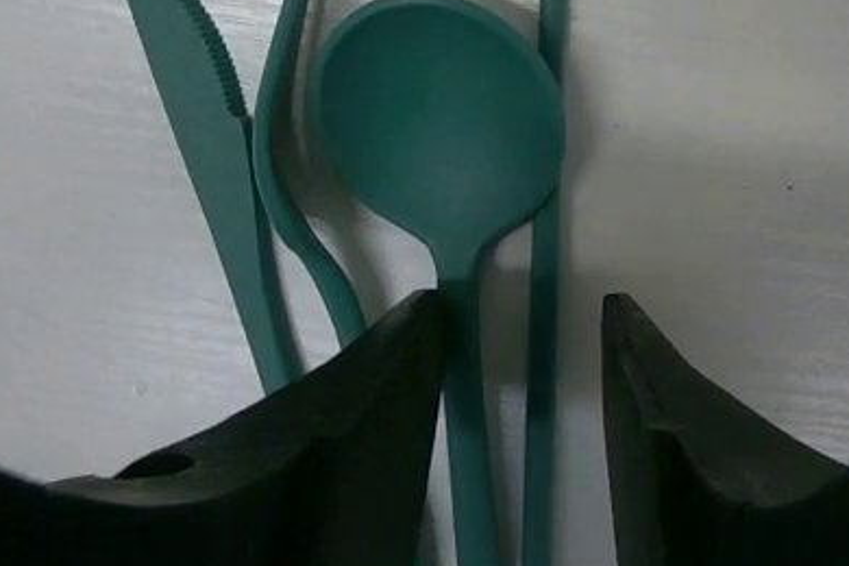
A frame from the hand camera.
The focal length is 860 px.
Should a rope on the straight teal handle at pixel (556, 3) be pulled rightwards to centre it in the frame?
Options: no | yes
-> no
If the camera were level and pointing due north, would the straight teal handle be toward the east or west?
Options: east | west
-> east
